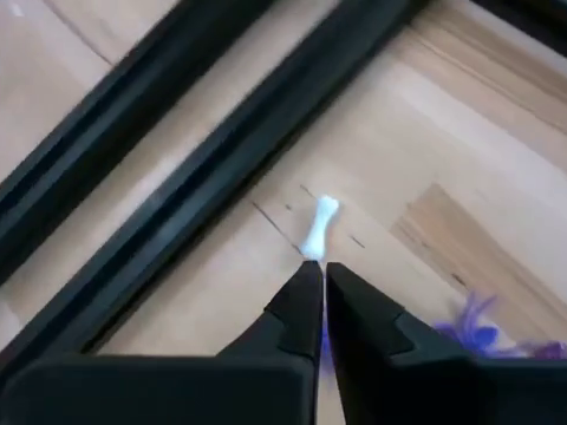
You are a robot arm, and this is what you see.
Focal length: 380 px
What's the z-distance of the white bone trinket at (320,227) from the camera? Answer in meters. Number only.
0.142

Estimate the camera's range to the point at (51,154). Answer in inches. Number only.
5.9

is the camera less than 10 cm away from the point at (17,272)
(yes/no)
no

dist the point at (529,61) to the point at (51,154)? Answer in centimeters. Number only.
18.5

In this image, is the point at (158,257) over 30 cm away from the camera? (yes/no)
no

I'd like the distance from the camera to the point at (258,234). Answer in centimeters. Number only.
14.6

